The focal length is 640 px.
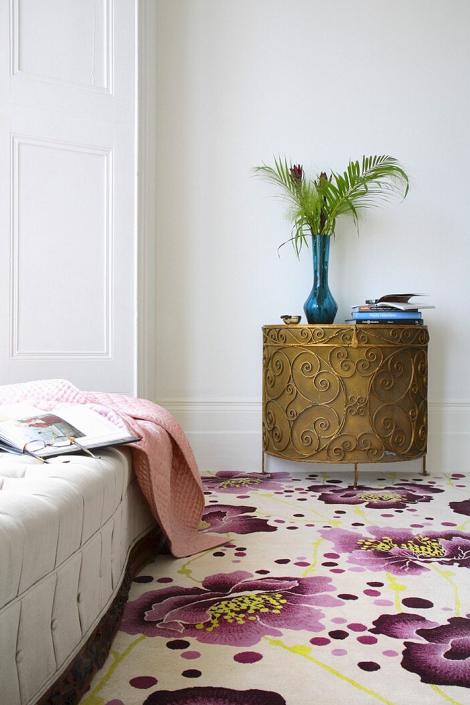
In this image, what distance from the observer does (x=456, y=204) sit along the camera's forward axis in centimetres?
341

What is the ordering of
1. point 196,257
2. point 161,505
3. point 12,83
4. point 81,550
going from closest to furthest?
point 81,550 → point 161,505 → point 12,83 → point 196,257

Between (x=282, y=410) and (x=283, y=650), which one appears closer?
(x=283, y=650)

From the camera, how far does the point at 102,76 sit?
9.84 ft

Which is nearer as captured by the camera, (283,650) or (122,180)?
(283,650)

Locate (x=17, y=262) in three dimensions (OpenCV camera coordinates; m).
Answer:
(-0.98, -0.41, 2.87)

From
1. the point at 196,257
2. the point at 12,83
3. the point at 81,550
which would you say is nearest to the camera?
the point at 81,550

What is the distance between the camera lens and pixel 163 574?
71.0 inches

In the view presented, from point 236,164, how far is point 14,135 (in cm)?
113

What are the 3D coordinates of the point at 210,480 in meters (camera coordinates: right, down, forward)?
(-0.12, 0.62, 3.08)

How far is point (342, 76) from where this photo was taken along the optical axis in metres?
3.39

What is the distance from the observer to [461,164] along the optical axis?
3.41m

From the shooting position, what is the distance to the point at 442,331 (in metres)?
3.41

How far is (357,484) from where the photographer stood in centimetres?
301

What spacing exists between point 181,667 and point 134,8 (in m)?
2.92

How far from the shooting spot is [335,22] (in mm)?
3387

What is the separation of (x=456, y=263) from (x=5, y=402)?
8.09 feet

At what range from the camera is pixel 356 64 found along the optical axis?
339 cm

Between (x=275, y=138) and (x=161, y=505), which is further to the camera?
(x=275, y=138)

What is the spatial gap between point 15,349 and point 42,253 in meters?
0.45

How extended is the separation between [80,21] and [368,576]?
2.69 meters

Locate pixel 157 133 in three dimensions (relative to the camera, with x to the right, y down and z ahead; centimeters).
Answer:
(-41, -116, 337)

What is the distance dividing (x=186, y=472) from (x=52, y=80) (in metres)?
1.94
